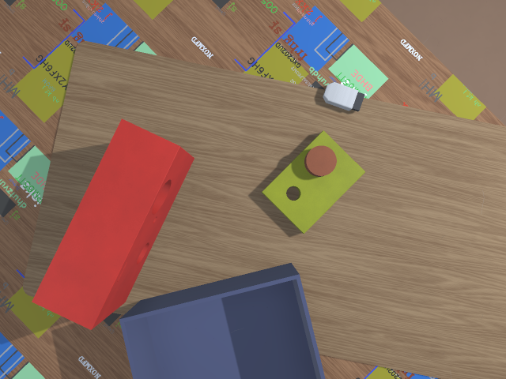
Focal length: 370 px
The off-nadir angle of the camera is 2 degrees.
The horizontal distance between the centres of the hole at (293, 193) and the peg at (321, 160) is 5 cm.
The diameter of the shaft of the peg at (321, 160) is 4 cm.
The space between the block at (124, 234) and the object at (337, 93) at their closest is 17 cm.
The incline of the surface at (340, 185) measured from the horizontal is 0 degrees.
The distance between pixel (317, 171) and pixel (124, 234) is 22 cm.
